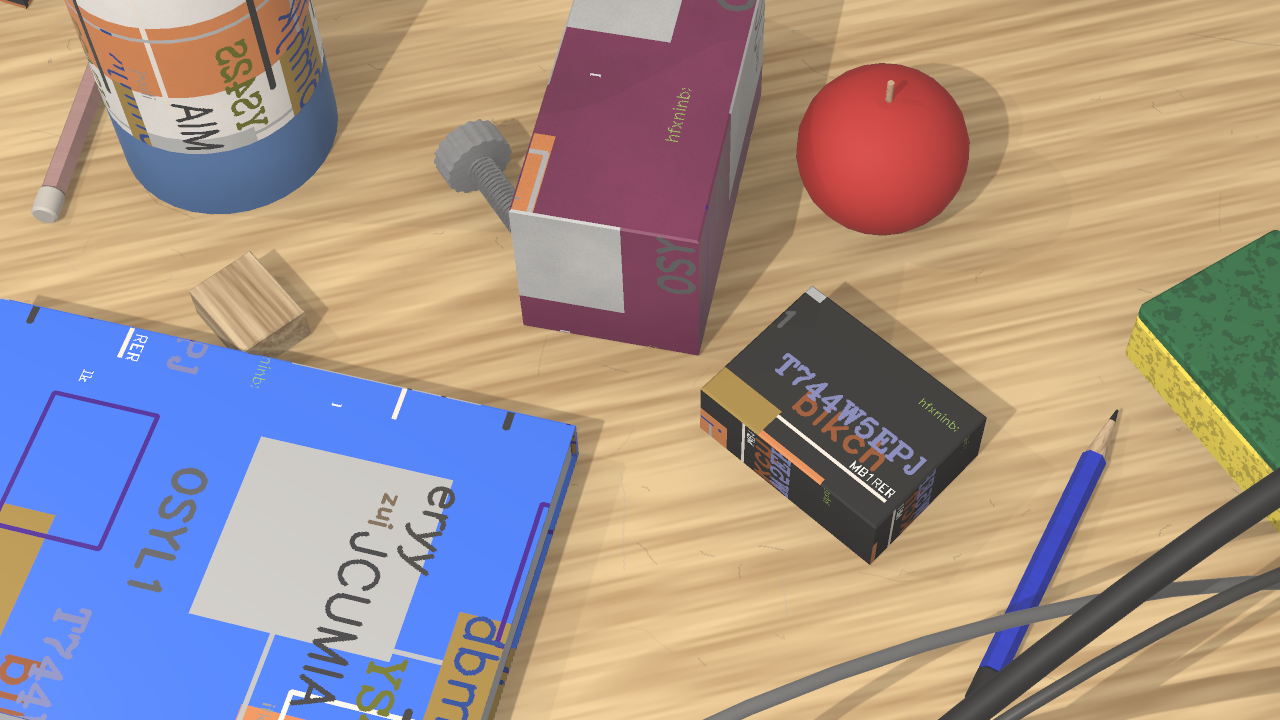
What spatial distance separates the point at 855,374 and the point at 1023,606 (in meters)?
0.101

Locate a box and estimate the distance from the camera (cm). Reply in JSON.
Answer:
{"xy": [841, 423], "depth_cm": 74.1}

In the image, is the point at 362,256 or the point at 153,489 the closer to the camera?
the point at 153,489

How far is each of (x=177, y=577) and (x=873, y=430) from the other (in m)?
0.249

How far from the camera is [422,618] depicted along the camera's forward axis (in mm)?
714

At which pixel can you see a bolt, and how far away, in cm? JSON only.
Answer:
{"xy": [478, 164], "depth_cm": 81.8}

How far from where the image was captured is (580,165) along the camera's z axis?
2.444 feet

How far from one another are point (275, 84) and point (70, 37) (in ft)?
0.479

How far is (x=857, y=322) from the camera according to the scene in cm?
76.3

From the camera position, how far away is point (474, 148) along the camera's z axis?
81.2cm

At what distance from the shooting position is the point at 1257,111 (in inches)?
33.33

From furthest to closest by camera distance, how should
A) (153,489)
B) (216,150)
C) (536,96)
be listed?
(536,96) > (216,150) > (153,489)

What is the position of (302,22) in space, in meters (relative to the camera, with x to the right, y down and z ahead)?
(-0.127, -0.127, 0.783)

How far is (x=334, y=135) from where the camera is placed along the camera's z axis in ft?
2.785

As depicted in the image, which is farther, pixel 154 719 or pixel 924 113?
pixel 924 113

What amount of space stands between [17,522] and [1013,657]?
0.353 m

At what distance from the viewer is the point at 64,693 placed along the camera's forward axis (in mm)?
703

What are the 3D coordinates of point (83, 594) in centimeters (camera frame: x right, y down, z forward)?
(-19.3, 8.1, 72.2)

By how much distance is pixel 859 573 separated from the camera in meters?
0.744
